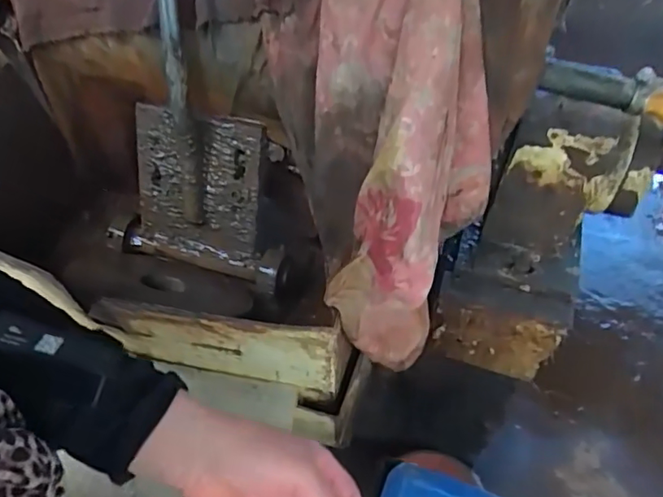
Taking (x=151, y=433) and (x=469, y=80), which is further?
(x=469, y=80)

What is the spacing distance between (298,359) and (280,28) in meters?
0.301

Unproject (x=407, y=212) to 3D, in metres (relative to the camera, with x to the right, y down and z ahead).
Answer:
(0.067, -0.031, 0.472)

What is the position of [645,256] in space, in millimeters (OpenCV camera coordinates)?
(923, 25, 1561)

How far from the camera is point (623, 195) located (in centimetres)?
59.3

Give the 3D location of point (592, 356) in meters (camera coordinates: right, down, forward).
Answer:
(0.696, 0.289, 1.402)

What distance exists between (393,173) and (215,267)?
28.7cm

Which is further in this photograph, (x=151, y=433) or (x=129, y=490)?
(x=129, y=490)

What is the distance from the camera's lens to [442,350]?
77.2 cm

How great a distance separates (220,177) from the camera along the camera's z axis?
0.607 metres

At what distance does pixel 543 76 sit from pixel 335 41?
189 millimetres

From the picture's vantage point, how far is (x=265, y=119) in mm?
568

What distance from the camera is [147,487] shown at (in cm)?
52.2

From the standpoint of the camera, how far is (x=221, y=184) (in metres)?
0.607

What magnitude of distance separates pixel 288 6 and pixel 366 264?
23.6 cm

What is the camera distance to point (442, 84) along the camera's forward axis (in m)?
0.450

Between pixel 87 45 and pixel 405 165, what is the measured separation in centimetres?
36.6

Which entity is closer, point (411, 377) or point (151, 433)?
point (151, 433)

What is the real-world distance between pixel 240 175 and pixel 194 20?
16.0 centimetres

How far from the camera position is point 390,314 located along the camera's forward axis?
18.87 inches

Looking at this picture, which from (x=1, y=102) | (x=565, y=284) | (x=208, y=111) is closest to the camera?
(x=208, y=111)

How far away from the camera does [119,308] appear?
448mm

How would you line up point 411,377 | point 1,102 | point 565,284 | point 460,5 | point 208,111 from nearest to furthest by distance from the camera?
point 460,5 → point 208,111 → point 565,284 → point 1,102 → point 411,377
